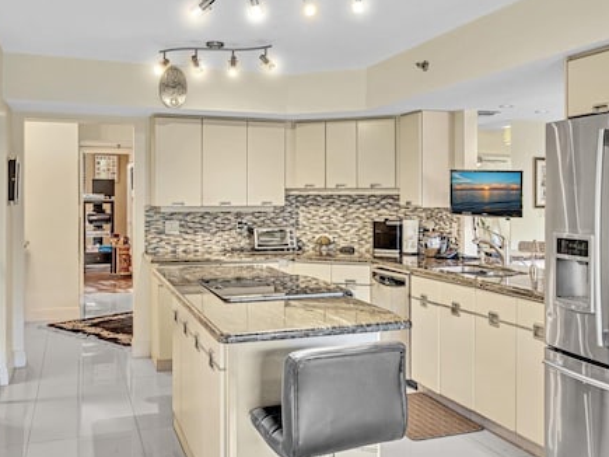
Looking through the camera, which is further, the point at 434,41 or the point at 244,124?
the point at 244,124

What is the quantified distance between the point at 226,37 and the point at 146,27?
0.55 metres

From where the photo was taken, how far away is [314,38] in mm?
4623

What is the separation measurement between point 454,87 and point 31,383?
4.01m

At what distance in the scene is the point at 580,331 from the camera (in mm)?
3033

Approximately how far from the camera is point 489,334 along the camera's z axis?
4.02 meters

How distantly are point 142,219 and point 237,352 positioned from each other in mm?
3774

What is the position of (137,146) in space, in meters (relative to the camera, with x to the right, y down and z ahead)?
(-1.52, -0.75, 6.13)

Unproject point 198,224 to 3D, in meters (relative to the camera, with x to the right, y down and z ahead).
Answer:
(-1.02, -0.04, 6.39)

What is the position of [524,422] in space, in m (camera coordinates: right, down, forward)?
(1.26, 1.11, 3.72)

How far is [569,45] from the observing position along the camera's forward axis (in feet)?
10.7

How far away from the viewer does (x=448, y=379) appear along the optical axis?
4.51m

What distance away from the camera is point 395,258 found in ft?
18.5

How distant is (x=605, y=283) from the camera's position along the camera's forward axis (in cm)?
284

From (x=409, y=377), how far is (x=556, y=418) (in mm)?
1950

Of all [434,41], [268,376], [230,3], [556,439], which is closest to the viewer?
[268,376]

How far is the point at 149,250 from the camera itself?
246 inches

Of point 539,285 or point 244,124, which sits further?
point 244,124

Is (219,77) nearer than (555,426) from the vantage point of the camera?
No

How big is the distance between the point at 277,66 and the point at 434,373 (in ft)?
9.09

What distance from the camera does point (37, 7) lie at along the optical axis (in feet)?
13.3

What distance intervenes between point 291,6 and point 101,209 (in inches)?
449

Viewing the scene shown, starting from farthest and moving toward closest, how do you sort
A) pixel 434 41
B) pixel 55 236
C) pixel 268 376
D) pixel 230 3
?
pixel 55 236 → pixel 434 41 → pixel 230 3 → pixel 268 376
